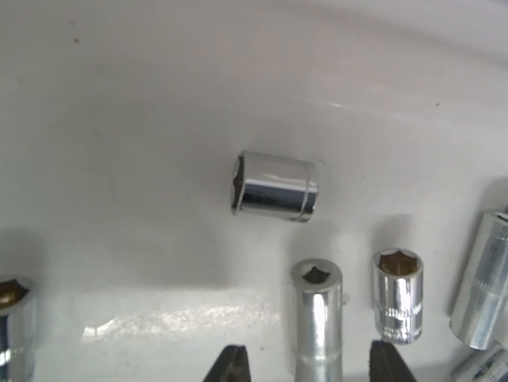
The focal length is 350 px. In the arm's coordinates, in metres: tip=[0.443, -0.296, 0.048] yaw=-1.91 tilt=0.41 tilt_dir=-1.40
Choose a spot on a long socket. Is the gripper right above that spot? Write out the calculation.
Long socket: pixel (317, 320)
Spot straight below the gripper: (272, 305)
Gap right in the image ≈ 0.013 m
Gap up in the image ≈ -0.004 m
Image right, in the arm's axes = (cos(yaw), sin(yaw)) = (cos(-1.91), sin(-1.91)) = (-0.333, -0.943)
Image up, in the arm's axes = (-sin(yaw), cos(yaw)) = (0.943, -0.333)
Move = gap right × image right + gap up × image up = 0.013 × (-0.333, -0.943) + (-0.004) × (0.943, -0.333) = (-0.008, -0.011) m
New position = tip + move = (0.443, -0.296) + (-0.008, -0.011) = (0.435, -0.307) m
Length of the move = √((-0.008)² + (-0.011)²) = 0.014 m
Lined up (within 0.02 m)? 0.014 < 0.02, so yes
